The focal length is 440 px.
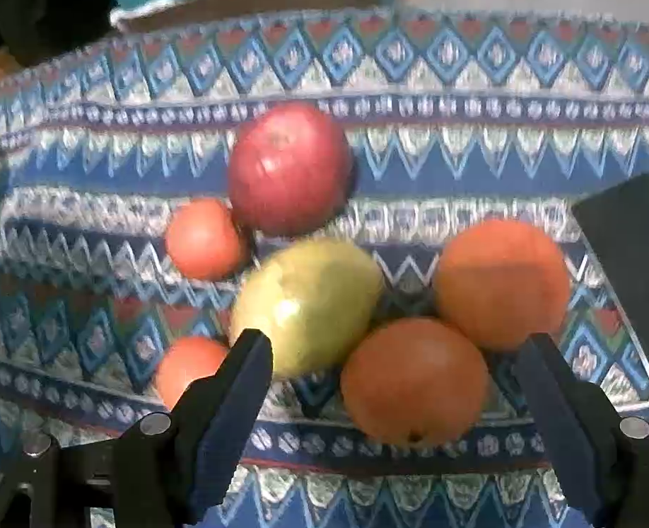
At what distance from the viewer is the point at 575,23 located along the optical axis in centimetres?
24.9

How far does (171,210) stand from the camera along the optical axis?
10.89 inches

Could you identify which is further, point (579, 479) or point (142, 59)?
point (142, 59)

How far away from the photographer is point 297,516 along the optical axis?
19.4cm

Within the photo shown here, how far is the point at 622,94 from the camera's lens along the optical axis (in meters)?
0.239

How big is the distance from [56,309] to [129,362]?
6.8 cm

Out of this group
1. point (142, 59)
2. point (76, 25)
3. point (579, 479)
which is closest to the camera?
point (579, 479)

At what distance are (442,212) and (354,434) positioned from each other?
0.446 feet

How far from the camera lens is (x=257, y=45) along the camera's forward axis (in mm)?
295

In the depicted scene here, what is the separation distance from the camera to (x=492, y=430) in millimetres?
200

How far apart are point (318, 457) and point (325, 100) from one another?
0.726ft

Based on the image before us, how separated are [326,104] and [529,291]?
0.183 metres

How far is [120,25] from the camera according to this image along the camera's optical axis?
0.473 metres

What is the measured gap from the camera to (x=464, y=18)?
26.5 centimetres

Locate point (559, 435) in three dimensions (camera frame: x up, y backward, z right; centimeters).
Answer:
(-3.5, -7.2, 4.5)

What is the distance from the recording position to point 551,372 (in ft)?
0.268

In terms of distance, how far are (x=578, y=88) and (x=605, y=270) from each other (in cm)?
13.4

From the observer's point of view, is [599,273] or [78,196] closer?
[599,273]

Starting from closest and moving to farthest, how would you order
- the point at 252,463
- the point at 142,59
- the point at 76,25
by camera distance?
the point at 252,463 < the point at 142,59 < the point at 76,25

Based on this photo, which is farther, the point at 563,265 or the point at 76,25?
the point at 76,25

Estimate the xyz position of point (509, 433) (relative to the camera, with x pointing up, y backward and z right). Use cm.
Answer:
(-8.9, -19.8, 9.1)

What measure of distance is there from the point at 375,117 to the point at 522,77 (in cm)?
10.6

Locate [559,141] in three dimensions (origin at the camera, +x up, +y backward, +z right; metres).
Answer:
(0.078, -0.246, 0.151)
